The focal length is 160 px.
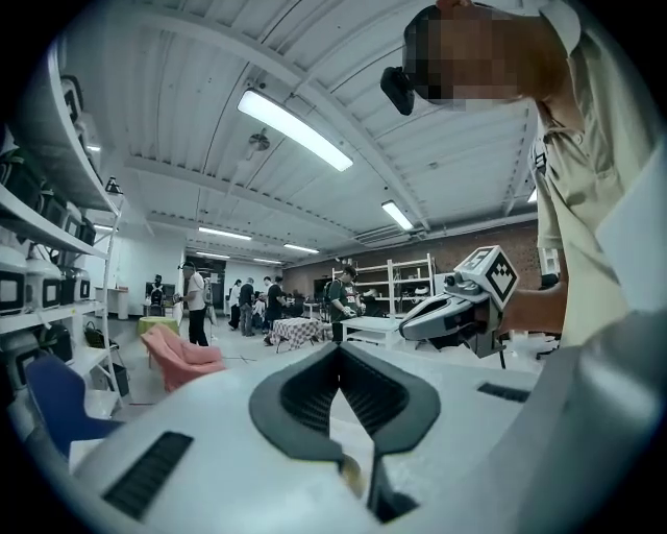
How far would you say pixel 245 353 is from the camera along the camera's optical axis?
265.2 cm

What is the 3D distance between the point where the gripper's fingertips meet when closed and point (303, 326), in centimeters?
291.2

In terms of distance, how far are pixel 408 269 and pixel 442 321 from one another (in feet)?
14.30

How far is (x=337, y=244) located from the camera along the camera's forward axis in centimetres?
515.4

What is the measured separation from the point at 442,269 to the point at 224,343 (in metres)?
5.60

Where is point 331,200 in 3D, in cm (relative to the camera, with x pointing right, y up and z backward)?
(-4.8, 124.9, -290.0)

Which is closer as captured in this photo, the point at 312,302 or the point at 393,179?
the point at 393,179

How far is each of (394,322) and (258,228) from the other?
13.057ft

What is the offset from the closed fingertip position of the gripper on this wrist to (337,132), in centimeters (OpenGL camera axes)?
(2.2, 154.0, -134.6)

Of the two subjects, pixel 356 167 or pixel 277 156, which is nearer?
pixel 277 156

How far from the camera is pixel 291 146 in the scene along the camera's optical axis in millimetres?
1620

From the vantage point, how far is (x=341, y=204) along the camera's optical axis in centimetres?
305.4

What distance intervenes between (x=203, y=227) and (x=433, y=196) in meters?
4.70

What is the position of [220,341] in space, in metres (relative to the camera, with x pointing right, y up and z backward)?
(-2.714, -1.816, -3.052)

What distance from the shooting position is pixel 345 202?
117.69 inches

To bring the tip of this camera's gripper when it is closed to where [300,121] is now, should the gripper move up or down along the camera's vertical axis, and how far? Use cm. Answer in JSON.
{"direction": "up", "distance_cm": 122.8}

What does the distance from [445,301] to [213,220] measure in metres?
4.60

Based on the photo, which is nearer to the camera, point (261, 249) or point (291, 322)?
point (291, 322)

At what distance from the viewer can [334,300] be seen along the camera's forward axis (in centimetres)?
247.8

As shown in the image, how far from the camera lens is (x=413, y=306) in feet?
12.35

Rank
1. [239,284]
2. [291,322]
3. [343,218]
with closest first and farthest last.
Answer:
[291,322]
[343,218]
[239,284]

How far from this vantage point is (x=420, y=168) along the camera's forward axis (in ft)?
6.28

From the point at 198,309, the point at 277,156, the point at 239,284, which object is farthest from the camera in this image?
the point at 239,284

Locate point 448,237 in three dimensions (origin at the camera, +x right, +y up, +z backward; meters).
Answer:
(2.988, 0.739, -3.560)

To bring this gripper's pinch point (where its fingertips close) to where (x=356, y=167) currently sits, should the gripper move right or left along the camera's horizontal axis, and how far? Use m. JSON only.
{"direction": "right", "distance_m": 0.314}

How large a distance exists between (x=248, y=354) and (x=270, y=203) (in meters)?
2.92

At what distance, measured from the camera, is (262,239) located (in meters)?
4.47
